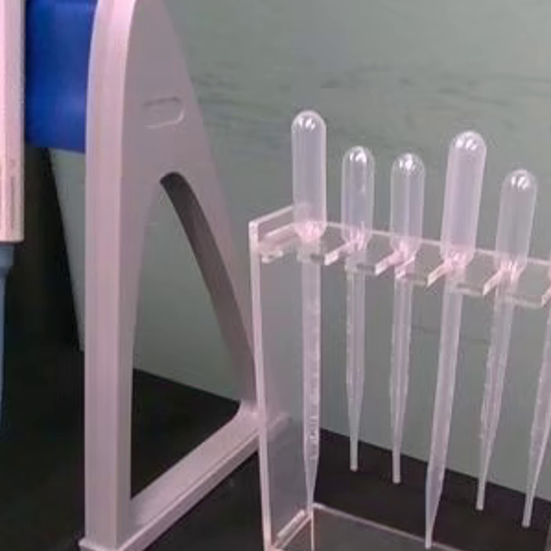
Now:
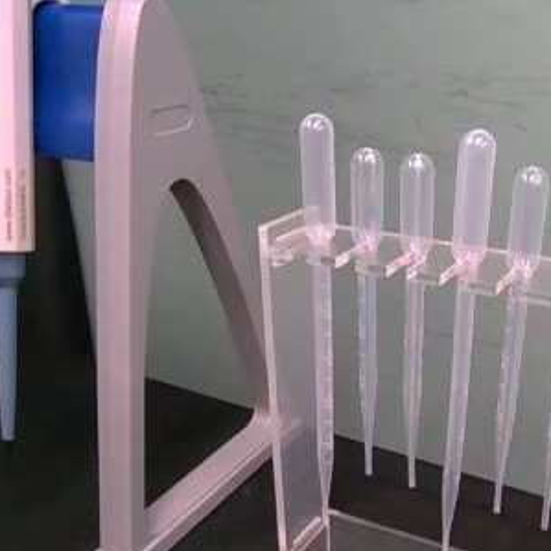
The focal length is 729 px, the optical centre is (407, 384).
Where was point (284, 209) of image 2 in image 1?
[275, 205]
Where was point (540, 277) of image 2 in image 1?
[527, 279]
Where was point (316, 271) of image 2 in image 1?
[305, 268]
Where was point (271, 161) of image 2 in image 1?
[262, 153]
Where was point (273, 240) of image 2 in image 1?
[263, 236]
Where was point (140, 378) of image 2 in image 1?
[128, 369]
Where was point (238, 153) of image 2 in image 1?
[228, 145]
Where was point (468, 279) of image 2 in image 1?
[456, 279]
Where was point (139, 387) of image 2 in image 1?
[126, 378]
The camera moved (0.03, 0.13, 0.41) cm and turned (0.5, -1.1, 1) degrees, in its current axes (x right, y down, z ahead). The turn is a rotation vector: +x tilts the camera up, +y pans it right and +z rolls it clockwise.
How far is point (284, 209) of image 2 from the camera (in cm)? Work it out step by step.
Same point in image 1: (275, 205)
Lens distortion: small
Corrected for the turn = (275, 205) rotated by (-0.5, 1.1, -1) degrees = (287, 215)
Shift in y = 215 - 209 = 6 px, too small to triangulate
Estimated depth: about 83.2 cm
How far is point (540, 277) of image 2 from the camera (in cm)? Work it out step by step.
Same point in image 1: (527, 279)
Lens distortion: small
Corrected for the turn = (527, 279) rotated by (-0.5, 1.1, -1) degrees = (539, 283)
Shift in y = 283 - 277 = 6 px, too small to triangulate
Estimated depth: about 28.9 cm
